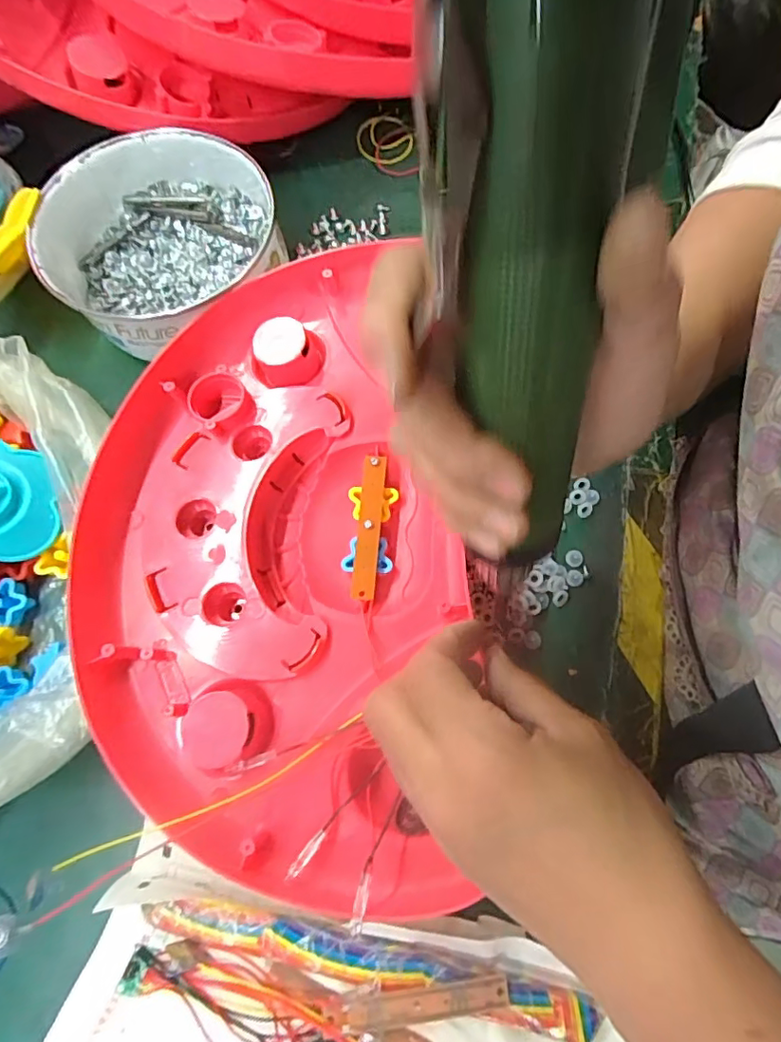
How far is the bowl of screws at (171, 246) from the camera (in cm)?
34.0
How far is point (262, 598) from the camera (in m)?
0.266
